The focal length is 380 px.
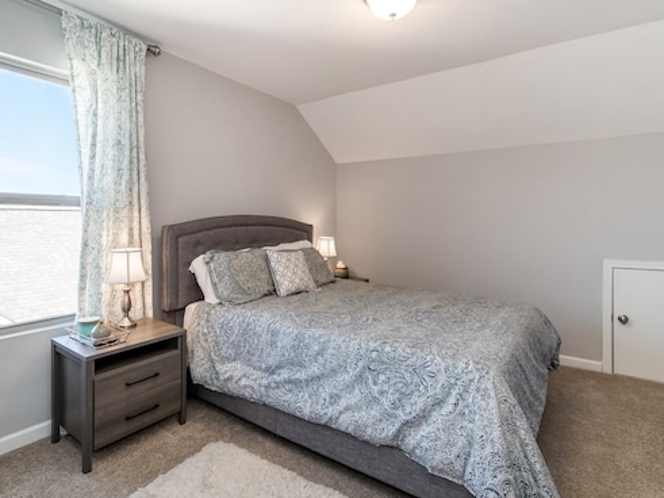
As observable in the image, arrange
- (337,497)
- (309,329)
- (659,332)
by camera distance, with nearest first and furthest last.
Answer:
1. (337,497)
2. (309,329)
3. (659,332)

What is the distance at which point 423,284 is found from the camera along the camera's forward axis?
4356 mm

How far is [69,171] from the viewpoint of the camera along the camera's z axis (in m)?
2.41

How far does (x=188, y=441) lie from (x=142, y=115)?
2.14 m

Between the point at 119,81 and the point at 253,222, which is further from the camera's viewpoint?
the point at 253,222

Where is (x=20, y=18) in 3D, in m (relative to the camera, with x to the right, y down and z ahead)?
(-1.74, -1.28, 2.11)

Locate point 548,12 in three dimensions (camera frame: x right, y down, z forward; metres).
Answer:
(1.29, -1.41, 2.43)

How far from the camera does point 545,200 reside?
367 centimetres

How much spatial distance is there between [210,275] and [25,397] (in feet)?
4.17

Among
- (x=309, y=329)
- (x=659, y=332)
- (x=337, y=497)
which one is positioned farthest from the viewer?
(x=659, y=332)

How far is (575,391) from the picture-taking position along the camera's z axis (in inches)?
119

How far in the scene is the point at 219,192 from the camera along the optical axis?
332 centimetres

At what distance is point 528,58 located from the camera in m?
3.02

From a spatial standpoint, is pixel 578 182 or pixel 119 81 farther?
pixel 578 182

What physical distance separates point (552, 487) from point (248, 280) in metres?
2.10

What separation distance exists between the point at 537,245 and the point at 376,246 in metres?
1.69

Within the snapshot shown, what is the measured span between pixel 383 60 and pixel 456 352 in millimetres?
2385

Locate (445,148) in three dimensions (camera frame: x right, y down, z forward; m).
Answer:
(1.18, -1.05, 4.12)

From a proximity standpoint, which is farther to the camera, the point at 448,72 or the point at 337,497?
the point at 448,72

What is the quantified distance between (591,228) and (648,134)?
2.70ft

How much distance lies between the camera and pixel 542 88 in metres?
3.20

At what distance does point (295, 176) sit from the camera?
4.23 metres

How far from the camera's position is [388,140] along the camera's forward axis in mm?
4279
